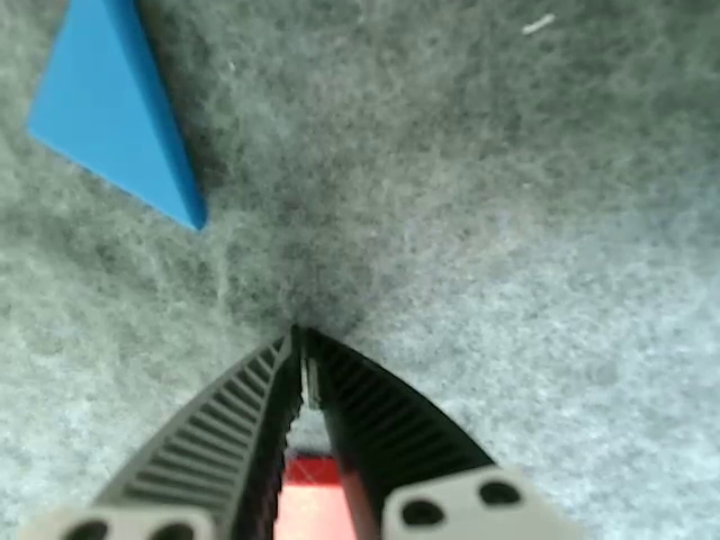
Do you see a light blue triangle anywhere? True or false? True
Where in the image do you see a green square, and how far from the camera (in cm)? The camera can't see the green square from here.
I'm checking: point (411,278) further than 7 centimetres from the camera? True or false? True
